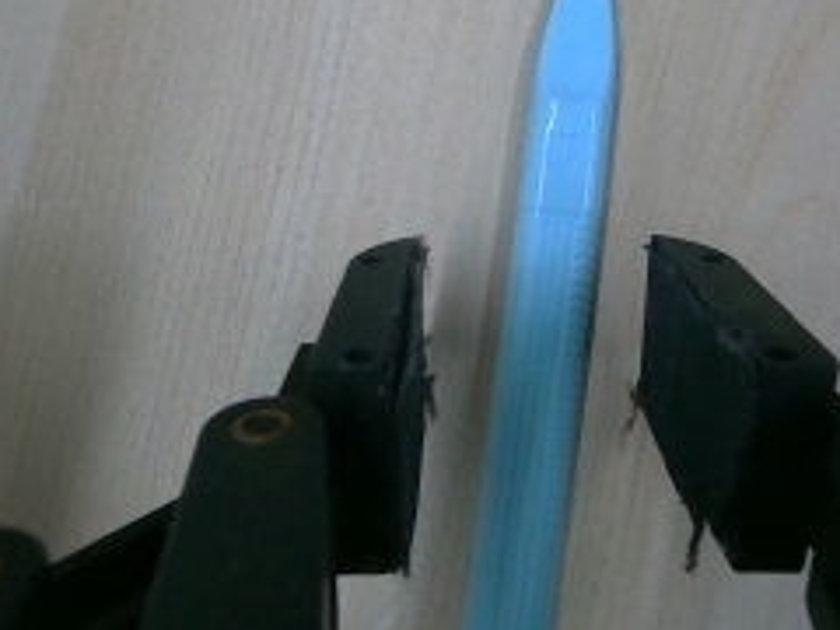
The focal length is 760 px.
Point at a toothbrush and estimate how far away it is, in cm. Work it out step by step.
Location: (565, 155)
Opposite edges: (516, 241), (595, 251)
Apparent span = sqrt((595 - 516)^2 + (251 - 241)^2) = 80 px
Actual span ≈ 1.2 cm
Distance = focal length * actual span / apparent span = 760 * 1.2 / 80 = 11.4 cm
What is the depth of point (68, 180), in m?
0.126
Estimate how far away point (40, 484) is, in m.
0.122
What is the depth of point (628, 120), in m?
0.121
